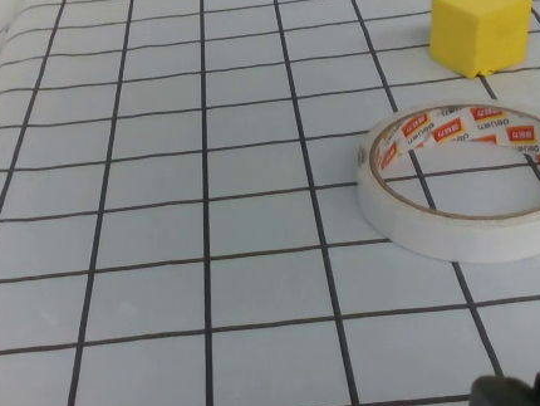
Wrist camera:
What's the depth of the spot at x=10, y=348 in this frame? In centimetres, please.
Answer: I'd say 29.8 centimetres.
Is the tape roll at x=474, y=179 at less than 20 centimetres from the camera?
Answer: No.
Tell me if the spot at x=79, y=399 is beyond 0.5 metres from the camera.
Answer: No.
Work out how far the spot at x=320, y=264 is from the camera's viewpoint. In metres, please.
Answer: Its depth is about 0.322 metres.
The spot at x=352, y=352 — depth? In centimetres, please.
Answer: Estimated at 28.3 centimetres.
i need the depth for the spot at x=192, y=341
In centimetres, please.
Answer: The depth is 29.3 centimetres.
